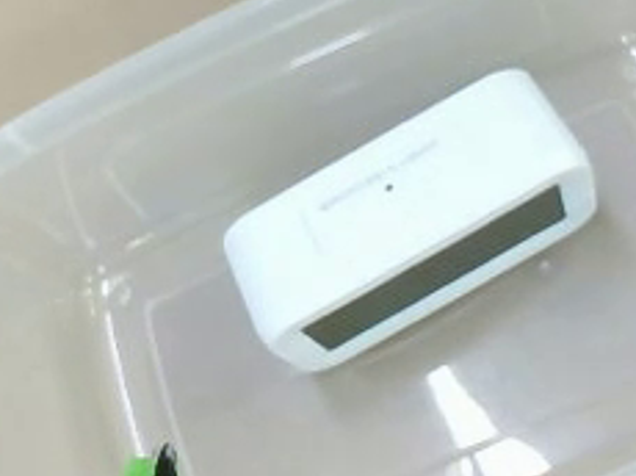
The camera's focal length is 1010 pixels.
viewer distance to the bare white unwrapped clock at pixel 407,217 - 14 in
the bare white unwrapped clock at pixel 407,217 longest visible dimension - 5 in
